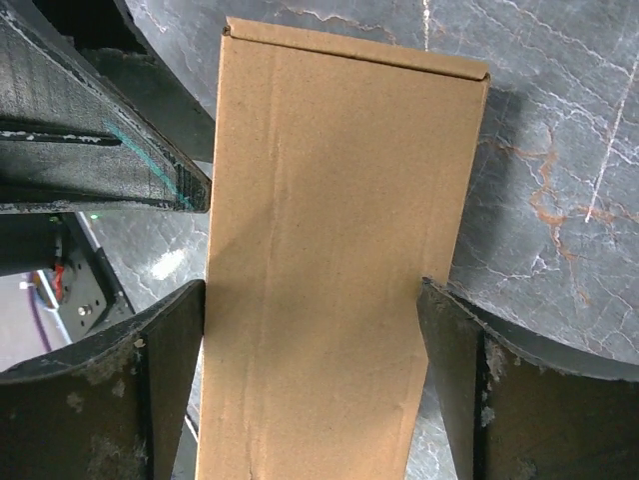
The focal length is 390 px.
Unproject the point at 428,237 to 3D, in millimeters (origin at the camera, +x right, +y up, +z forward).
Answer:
(42, 1, 146)

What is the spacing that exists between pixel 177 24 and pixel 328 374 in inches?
9.88

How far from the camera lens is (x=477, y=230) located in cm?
17.9

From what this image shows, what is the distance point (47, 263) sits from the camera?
1.187 feet

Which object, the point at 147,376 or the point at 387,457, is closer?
the point at 147,376

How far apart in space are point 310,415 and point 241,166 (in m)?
0.102

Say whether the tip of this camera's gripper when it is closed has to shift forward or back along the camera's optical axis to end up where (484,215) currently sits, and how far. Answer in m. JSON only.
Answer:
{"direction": "forward", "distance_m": 0.027}

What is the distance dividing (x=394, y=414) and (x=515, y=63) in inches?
6.06

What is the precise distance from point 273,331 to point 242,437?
0.049 m

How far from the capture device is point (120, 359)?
8.4 centimetres

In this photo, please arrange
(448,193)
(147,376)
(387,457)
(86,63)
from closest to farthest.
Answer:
1. (147,376)
2. (86,63)
3. (448,193)
4. (387,457)

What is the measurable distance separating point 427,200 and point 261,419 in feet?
0.357

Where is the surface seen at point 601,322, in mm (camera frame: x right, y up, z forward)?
(116, -33, 157)

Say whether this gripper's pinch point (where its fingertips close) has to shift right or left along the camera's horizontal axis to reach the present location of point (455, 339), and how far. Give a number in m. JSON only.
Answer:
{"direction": "right", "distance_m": 0.042}

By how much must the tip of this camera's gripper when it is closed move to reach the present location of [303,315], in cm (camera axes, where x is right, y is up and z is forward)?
(-0.3, -1.0, 0.0)

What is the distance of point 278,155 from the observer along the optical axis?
0.137m

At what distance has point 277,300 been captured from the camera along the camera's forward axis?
5.83 inches

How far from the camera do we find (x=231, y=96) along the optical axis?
13.2 cm

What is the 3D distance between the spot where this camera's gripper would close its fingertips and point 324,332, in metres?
0.018

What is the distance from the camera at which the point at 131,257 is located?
0.331m

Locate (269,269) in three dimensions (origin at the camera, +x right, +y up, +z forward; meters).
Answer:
(-0.018, -0.011, 0.146)

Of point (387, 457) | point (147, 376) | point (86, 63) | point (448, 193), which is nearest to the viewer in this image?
point (147, 376)

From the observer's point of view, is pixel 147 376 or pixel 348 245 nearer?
pixel 147 376

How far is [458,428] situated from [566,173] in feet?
0.365

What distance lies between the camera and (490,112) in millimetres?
169

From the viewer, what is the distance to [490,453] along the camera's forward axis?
91 mm

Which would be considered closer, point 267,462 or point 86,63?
point 86,63
